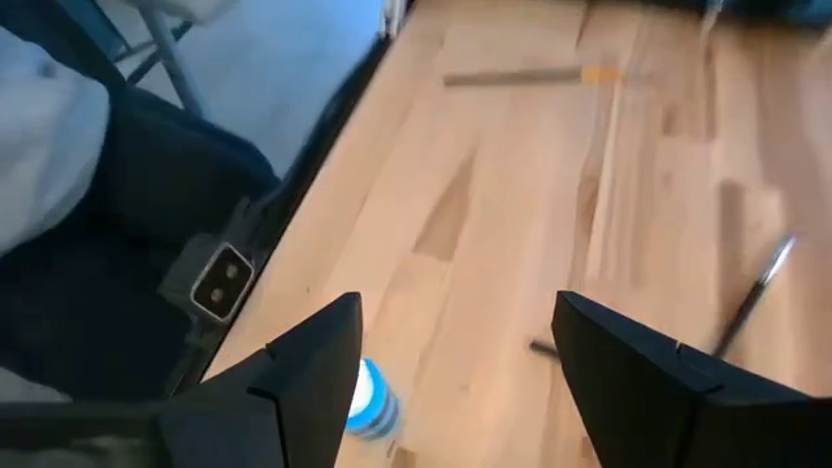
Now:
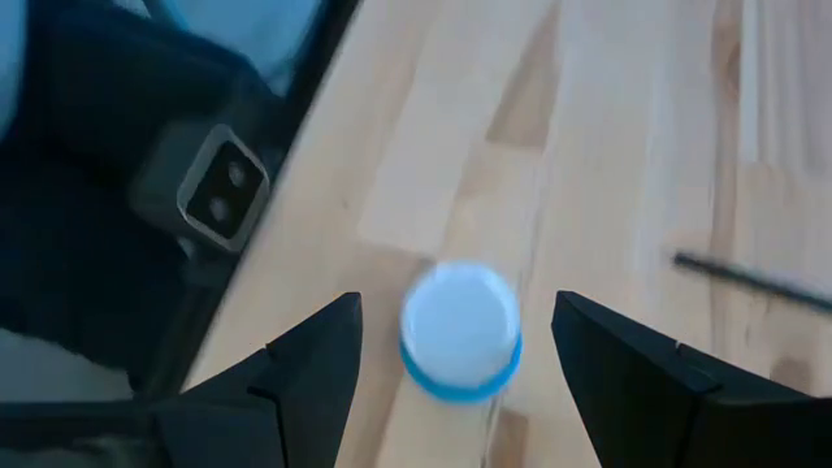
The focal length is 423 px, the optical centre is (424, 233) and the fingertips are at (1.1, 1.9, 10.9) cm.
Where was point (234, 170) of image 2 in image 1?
[230, 267]
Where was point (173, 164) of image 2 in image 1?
[190, 265]
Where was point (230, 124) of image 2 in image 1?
[231, 236]
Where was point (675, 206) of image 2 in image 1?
[537, 307]
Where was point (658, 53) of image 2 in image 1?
[541, 193]
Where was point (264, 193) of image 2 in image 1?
[250, 282]
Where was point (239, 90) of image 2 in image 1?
[240, 211]
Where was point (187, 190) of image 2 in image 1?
[197, 282]
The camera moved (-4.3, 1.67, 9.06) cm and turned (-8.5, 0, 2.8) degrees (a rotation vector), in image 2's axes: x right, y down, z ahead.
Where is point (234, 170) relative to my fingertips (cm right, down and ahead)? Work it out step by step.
Match in image 1: (230, 267)
Lens distortion: small
Without the rotation = (230, 267) rotated by (8.5, 0, -2.8) degrees = (231, 214)
Parallax in y = 214 - 170 = 44 px
Pixels from centre = 214 - 233 = -19 px
Depth = (focal length · move down - pixels from centre · move ahead) / parallax = (423 · 1.67 - (-19) · 9.06) / 44 = (706.41 - (-172.14)) / 44 = 878.55 / 44 = 20.0 cm
Right of the camera = (x - centre x) · depth / focal length = (234 - 424) · 20.0 / 423 = -9.0 cm
Down from the camera = (y - centre y) · depth / focal length = (170 - 233) · 20.0 / 423 = -3.0 cm
From the fingertips = (right, down, depth) - fingertips = (-9.0, -3.0, 20.0) - (1.1, 1.9, 10.9) = (-10.1, -4.9, 9.1) cm
Between the fingers? no
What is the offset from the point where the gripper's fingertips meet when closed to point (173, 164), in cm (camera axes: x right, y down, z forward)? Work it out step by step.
Match in image 1: (190, 265)
Lens distortion: small
Without the rotation = (190, 265) rotated by (8.5, 0, -2.8) degrees = (191, 214)
Parallax in y = 214 - 164 = 50 px
Pixels from centre = 214 - 233 = -19 px
Depth = (focal length · move down - pixels from centre · move ahead) / parallax = (423 · 1.67 - (-19) · 9.06) / 50 = (706.41 - (-172.14)) / 50 = 878.55 / 50 = 17.6 cm
Right of the camera ≈ -10.6 cm
Down from the camera ≈ -2.9 cm
From the fingertips = (right, down, depth) - fingertips = (-10.6, -2.9, 17.6) - (1.1, 1.9, 10.9) = (-11.7, -4.8, 6.7) cm
Between the fingers? no
